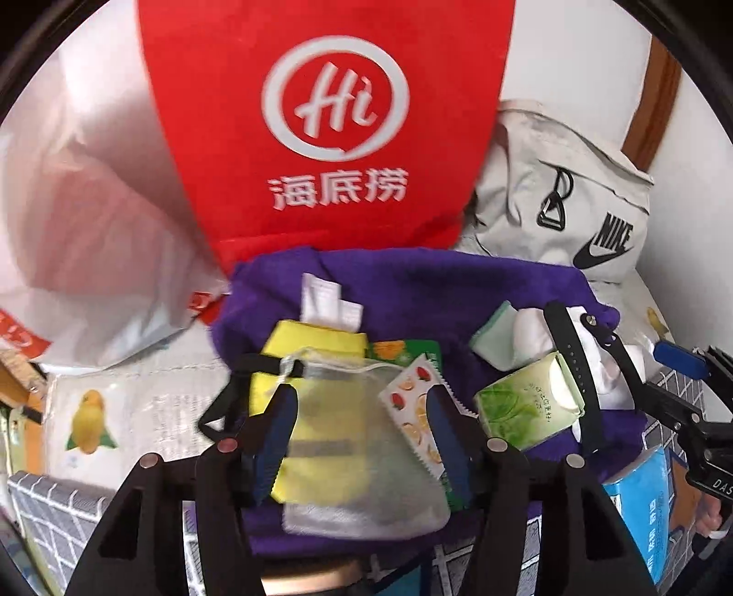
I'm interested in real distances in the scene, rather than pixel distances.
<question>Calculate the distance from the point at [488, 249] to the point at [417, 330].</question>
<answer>Best guess: 14.4 centimeters.</answer>
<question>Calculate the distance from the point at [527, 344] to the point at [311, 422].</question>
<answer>Best guess: 16.4 centimeters.</answer>
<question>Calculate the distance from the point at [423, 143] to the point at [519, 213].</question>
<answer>Best guess: 13.1 centimeters.</answer>
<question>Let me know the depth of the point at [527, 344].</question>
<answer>Approximately 18.9 centimeters.</answer>
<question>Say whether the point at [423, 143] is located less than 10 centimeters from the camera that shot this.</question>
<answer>No</answer>
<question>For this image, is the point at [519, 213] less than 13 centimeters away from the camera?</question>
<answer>No</answer>
